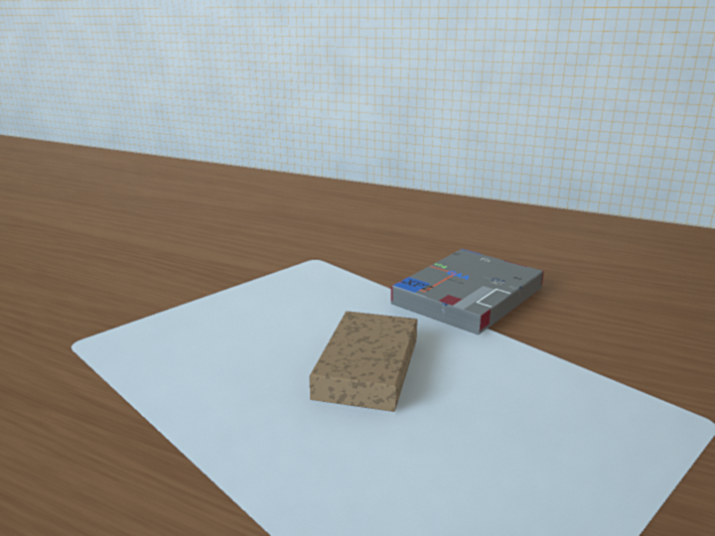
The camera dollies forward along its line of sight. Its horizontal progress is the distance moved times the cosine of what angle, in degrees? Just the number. 23
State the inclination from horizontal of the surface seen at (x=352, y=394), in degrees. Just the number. 90
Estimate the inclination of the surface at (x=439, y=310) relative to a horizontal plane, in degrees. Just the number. 90
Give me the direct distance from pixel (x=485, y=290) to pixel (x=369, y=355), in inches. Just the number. 4.9
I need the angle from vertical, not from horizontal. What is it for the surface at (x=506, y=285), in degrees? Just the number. 90
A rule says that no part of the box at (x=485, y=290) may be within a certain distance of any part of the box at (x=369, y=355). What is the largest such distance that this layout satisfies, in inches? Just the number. 1.3
